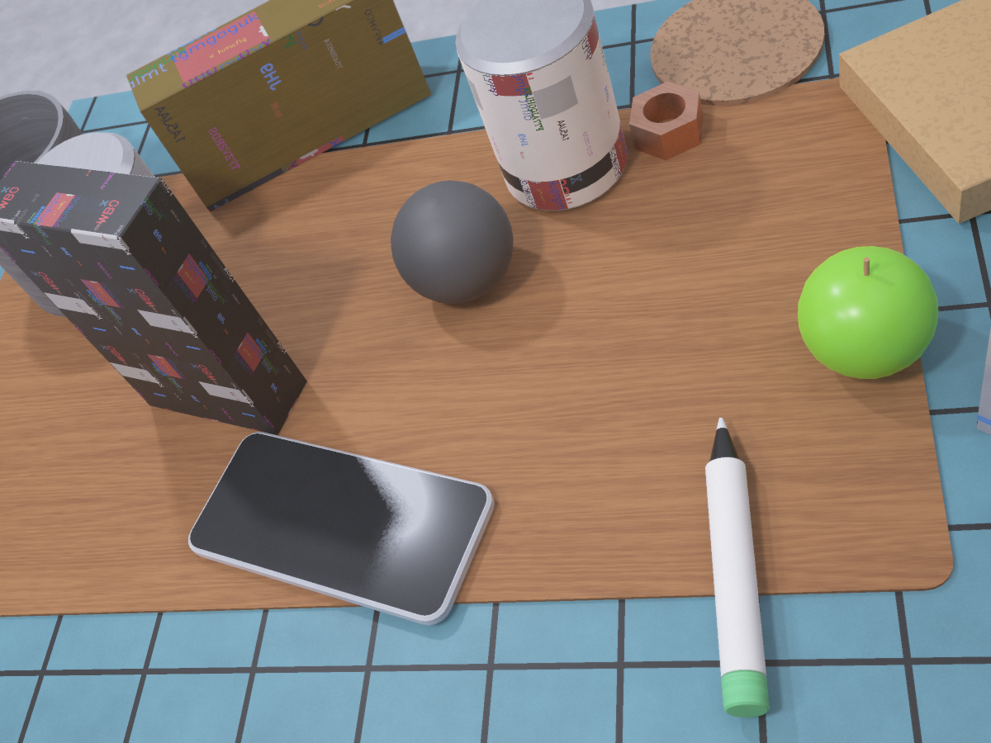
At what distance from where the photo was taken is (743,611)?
1.509 feet

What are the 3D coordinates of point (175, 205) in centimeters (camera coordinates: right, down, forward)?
(-14.5, -7.5, 50.2)

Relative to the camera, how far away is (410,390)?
597 millimetres

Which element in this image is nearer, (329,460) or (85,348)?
(329,460)

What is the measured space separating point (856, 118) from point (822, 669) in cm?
31.9

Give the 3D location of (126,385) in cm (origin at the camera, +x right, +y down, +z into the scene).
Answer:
(-21.8, 0.8, 65.6)

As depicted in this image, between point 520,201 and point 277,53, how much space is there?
17.4 cm

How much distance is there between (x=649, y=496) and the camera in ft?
1.712

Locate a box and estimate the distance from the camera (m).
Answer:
(147, 292), 0.510 m

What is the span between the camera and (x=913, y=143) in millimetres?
574

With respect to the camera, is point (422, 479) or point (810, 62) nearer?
point (422, 479)

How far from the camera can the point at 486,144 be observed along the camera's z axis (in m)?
0.692

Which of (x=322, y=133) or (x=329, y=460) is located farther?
(x=322, y=133)

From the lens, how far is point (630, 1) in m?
1.874

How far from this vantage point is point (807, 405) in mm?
527

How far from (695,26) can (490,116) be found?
0.597 ft

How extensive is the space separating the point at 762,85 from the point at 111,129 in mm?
468

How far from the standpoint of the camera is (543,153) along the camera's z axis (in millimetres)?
601
